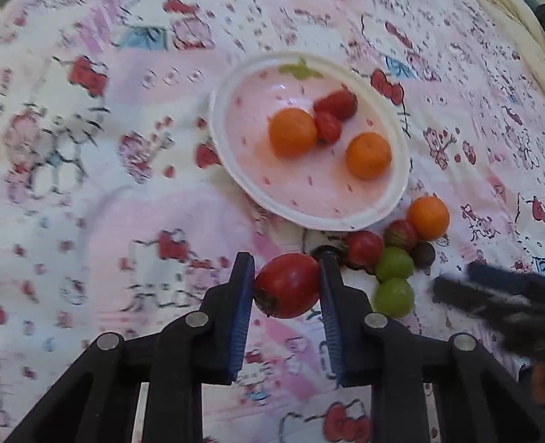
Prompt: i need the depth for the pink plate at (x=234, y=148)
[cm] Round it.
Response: 24 centimeters

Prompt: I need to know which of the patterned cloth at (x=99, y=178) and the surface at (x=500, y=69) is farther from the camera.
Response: the surface at (x=500, y=69)

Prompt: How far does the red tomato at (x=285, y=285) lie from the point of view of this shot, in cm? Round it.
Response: 12 centimeters

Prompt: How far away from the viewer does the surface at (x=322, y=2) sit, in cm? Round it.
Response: 35 centimeters

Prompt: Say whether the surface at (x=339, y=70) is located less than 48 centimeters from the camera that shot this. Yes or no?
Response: yes

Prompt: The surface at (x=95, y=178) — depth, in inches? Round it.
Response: 8 inches

